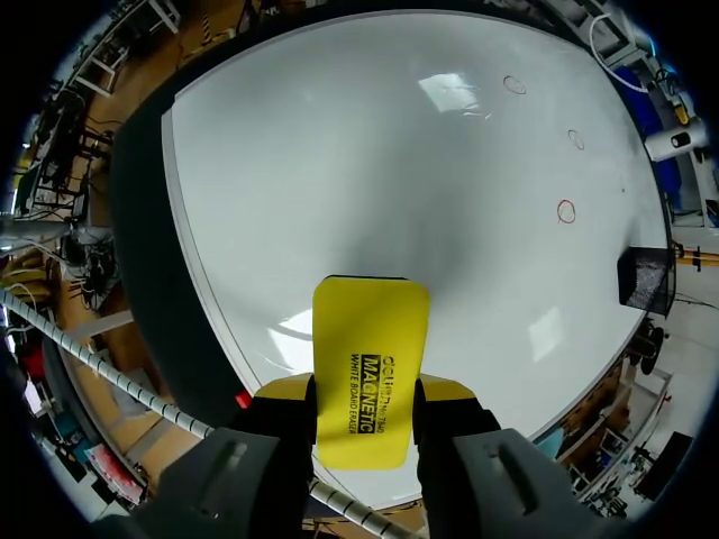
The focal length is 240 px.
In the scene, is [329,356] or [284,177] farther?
[284,177]

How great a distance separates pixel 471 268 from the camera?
177 mm

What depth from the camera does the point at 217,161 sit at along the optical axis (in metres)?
0.16

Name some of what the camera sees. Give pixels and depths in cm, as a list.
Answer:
- yellow eraser (369, 371): 8.9 cm

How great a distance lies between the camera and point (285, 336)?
0.18 metres

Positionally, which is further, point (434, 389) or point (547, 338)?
point (547, 338)

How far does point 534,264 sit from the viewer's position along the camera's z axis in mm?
179

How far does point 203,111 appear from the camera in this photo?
0.508 feet

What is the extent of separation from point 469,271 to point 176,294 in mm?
263

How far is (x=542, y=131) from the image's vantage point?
0.552ft

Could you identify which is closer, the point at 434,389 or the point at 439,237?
the point at 434,389

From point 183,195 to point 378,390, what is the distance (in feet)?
0.73

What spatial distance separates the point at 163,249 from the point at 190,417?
0.20 metres

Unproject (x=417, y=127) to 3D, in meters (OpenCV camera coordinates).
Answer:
(0.043, -0.123, 0.166)

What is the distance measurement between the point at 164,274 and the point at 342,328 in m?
0.20

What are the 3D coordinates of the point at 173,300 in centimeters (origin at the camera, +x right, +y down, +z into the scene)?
(-18.5, 2.4, 17.2)

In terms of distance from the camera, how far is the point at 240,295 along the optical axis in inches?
6.76

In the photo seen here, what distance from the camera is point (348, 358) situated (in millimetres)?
89
